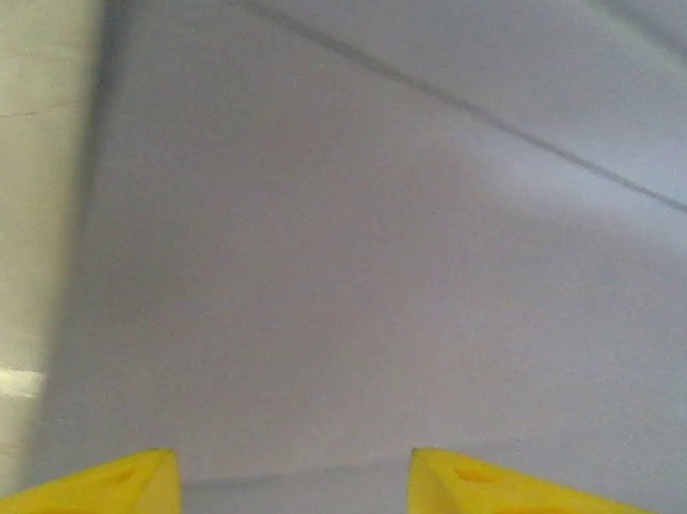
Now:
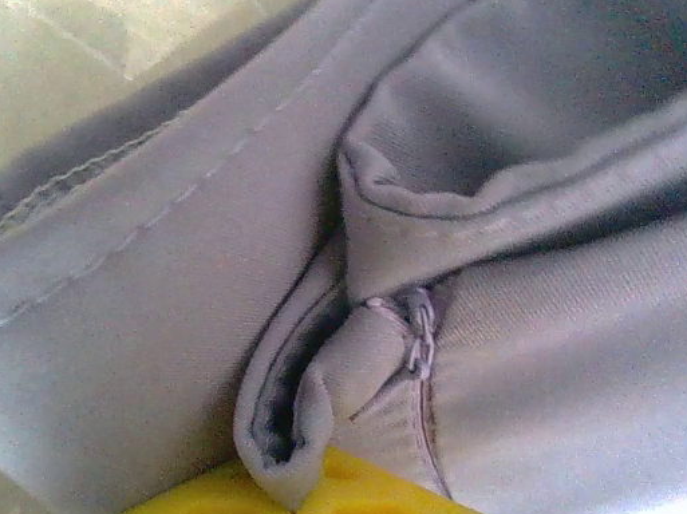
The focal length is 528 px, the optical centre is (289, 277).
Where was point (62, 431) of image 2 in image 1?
out of view
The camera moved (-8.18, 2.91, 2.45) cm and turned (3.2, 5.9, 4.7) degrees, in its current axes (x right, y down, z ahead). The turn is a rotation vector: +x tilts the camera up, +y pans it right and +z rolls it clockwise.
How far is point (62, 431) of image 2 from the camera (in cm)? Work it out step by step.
Match in image 1: out of view, so can't triangulate
Depth by eye ≈ 6.7 cm
